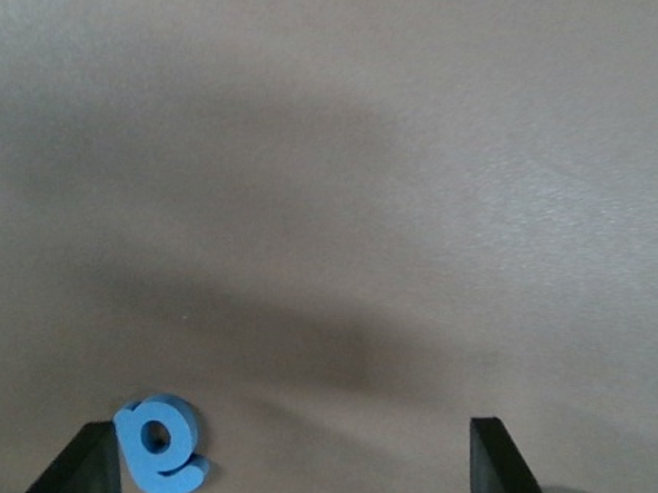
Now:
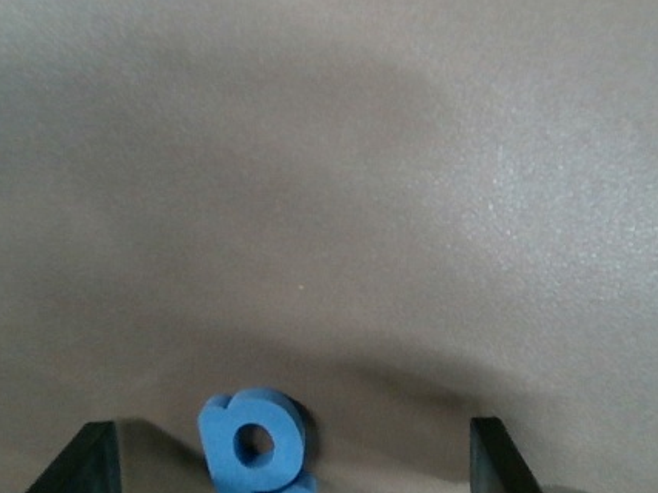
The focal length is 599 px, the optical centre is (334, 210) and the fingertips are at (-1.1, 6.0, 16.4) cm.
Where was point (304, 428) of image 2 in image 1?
[195, 423]
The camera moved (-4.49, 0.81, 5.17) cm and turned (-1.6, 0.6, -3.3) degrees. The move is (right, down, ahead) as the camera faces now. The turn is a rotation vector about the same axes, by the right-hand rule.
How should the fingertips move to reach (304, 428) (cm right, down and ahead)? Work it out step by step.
In image 1: (195, 423)
Lens distortion: small
Corrected for the turn = (195, 423) rotated by (1.6, -0.6, 3.3) degrees = (178, 396)
Disparity in x = 178 - 304 = -126 px
Pixels from centre = 178 - 334 = -156 px
Depth = (focal length * move right - pixels from centre * move ahead) / disparity = (599 * (-4.49) - (-156) * 5.17) / (-126) = (-2689.51 - (-806.52)) / (-126) = -1882.99 / (-126) = 14.9 cm
Right of the camera = (x - centre x) * depth / focal length = (304 - 334) * 14.9 / 599 = -0.7 cm
Down from the camera = (y - centre y) * depth / focal length = (428 - 210) * 14.9 / 599 = 5.4 cm
Offset = (right, down, depth) - fingertips = (-0.7, 5.4, 14.9) - (-1.1, 6.0, 16.4) = (0.4, -0.6, -1.5) cm
If I closed now, would that point be between the fingertips? yes
